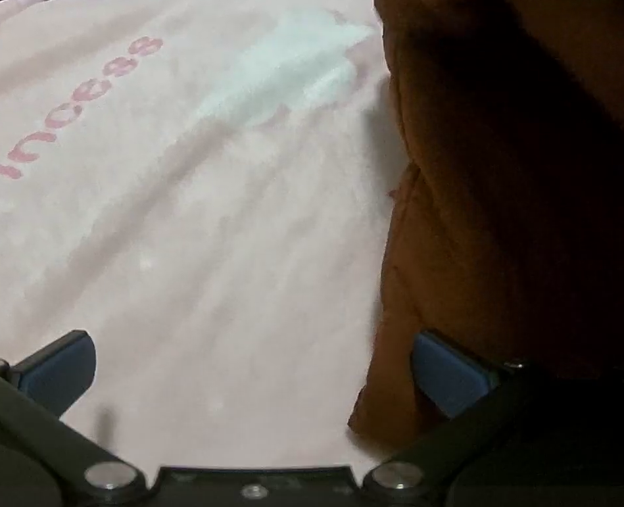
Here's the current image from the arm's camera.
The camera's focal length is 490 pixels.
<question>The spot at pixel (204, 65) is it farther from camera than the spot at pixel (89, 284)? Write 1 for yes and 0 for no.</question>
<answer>1</answer>
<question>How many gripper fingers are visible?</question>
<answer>Two</answer>
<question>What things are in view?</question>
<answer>A brown cloth item, a pale pink sheet with lettering and a light green patch, and a dark gripper with blue pads.</answer>
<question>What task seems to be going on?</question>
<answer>Probably picking up or handling fabric</answer>
